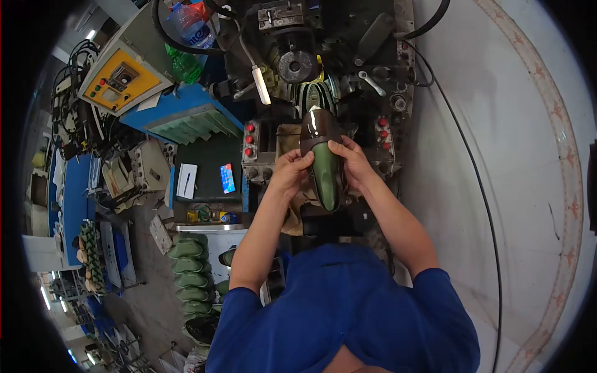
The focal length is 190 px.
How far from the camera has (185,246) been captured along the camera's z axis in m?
0.760

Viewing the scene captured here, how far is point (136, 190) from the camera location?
1007mm

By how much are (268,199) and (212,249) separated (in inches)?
26.29

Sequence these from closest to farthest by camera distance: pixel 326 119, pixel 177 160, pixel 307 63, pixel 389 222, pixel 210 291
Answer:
pixel 307 63, pixel 389 222, pixel 326 119, pixel 210 291, pixel 177 160

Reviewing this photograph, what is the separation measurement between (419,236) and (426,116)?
2.990 ft

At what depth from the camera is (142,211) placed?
1729 mm

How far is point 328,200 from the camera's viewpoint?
1.459ft

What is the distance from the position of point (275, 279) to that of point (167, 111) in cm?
111.3

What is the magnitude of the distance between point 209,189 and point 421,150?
1.342 meters

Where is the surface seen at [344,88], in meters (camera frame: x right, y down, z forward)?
(0.096, -0.295, 0.502)

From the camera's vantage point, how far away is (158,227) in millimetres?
1290

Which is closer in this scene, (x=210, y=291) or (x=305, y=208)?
(x=305, y=208)

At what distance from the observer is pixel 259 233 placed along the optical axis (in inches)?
16.94

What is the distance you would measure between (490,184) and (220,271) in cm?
128.6

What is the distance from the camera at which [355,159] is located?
0.435 metres

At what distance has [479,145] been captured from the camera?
1.774 ft

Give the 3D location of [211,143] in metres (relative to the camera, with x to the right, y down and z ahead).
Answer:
(-0.590, -0.263, 0.991)

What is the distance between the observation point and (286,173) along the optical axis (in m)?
0.451

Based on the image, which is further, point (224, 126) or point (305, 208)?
point (224, 126)

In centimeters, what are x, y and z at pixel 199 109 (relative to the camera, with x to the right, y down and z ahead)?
(-47.1, -33.3, 65.1)

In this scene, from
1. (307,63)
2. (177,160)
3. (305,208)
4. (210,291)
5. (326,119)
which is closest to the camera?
(307,63)

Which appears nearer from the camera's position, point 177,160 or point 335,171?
point 335,171

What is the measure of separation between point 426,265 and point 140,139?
1.940 metres
